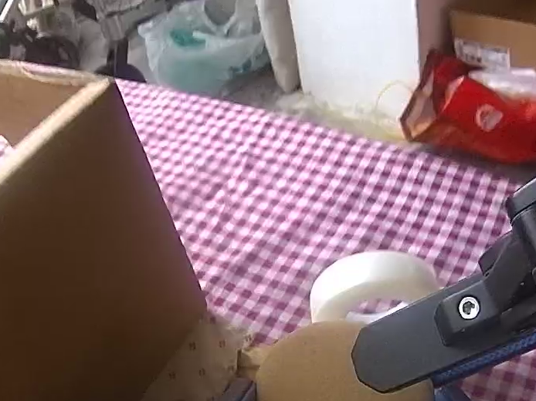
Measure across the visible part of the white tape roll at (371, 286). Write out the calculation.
Real span ≈ 4.3 cm
Edge pixels: (310, 310), (422, 259)
Span in the image = sqrt((422 - 310)^2 + (310 - 259)^2) = 123 px
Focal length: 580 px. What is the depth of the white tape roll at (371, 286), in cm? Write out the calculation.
Depth = focal length * real span / span in the image = 580 * 4.3 / 123 = 20.3 cm
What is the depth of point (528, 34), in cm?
83.5
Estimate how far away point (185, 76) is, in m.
1.145
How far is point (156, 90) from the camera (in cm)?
38.1
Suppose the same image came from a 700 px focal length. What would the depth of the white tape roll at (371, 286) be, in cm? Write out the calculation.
Depth = focal length * real span / span in the image = 700 * 4.3 / 123 = 24.5 cm
